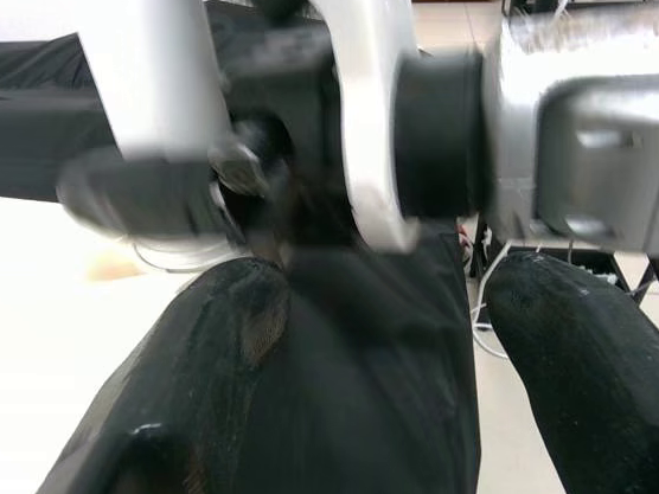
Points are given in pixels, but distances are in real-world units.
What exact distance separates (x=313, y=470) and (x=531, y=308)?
9.0cm

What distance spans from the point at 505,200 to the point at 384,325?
87 mm

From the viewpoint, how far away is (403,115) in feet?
0.341

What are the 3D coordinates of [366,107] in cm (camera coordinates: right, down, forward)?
(0.8, -2.8, 9.7)

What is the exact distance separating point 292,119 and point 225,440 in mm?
72

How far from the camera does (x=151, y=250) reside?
15.0 centimetres

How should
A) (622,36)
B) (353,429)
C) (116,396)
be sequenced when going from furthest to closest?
(353,429), (622,36), (116,396)

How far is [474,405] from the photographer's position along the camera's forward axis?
169 millimetres

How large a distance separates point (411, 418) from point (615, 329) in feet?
0.328

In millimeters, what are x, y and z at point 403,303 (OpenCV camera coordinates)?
(30, 23, 195)

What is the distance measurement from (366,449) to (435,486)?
0.87 inches

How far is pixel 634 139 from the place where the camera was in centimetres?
8.9

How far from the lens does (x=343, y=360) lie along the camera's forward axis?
0.560ft

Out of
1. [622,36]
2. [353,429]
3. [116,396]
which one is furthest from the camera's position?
[353,429]

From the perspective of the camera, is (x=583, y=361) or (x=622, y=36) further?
(x=622, y=36)

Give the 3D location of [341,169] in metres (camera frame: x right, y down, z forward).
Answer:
(0.003, -0.018, 0.112)

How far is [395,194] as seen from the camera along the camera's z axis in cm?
11.0

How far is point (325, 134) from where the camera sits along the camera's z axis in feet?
0.359

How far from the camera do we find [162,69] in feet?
0.392

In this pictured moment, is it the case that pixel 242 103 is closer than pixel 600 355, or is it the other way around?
pixel 600 355

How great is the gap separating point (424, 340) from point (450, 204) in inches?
3.25

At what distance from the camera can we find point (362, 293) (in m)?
0.197
